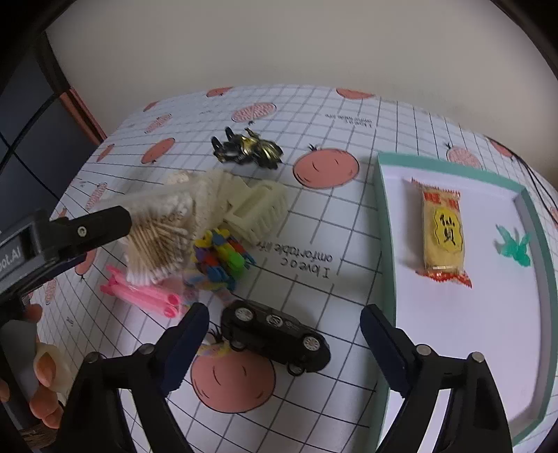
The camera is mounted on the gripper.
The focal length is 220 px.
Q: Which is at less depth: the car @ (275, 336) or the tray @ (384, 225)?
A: The car
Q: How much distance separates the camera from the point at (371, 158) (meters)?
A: 0.210 meters
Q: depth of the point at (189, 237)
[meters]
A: 0.173 meters
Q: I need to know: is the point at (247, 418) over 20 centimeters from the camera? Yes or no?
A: No
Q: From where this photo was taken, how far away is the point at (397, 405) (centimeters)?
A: 10.6 centimeters
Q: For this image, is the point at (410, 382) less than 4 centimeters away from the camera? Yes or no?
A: No
